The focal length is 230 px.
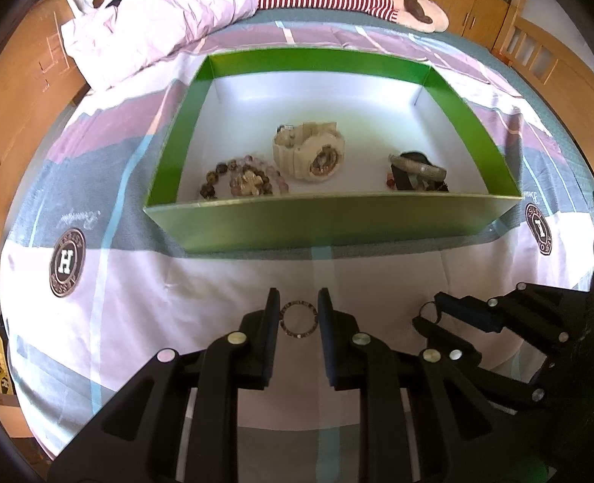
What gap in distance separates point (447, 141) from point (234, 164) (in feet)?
0.771

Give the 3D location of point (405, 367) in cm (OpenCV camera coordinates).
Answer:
(3.9, 4.6, 6.8)

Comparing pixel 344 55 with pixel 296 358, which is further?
pixel 344 55

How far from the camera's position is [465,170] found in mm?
189

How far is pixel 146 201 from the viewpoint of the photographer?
4.30 inches

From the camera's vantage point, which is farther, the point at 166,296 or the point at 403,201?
the point at 166,296

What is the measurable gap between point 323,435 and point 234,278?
0.449 ft

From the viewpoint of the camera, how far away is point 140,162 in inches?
8.25

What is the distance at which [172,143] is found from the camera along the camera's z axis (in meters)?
0.137

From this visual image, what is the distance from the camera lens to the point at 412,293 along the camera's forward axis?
16.5 centimetres

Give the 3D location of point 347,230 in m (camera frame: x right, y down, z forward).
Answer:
(0.033, -0.007, 0.153)

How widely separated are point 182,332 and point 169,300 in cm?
2.7

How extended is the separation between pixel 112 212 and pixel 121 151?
0.320ft

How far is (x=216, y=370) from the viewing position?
6.2 cm

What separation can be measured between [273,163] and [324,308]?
0.150 metres

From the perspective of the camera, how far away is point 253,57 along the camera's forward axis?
0.632 ft

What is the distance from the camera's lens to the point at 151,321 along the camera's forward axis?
0.490 feet

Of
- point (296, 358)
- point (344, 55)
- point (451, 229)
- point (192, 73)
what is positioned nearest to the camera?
point (296, 358)

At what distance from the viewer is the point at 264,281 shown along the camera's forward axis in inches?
6.57

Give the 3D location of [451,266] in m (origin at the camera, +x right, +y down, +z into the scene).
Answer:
(0.138, 0.023, 0.173)

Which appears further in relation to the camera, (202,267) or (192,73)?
(192,73)

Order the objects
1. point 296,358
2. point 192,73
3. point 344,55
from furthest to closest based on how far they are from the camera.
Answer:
1. point 192,73
2. point 344,55
3. point 296,358

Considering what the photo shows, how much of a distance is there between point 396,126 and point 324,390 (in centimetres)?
27.8
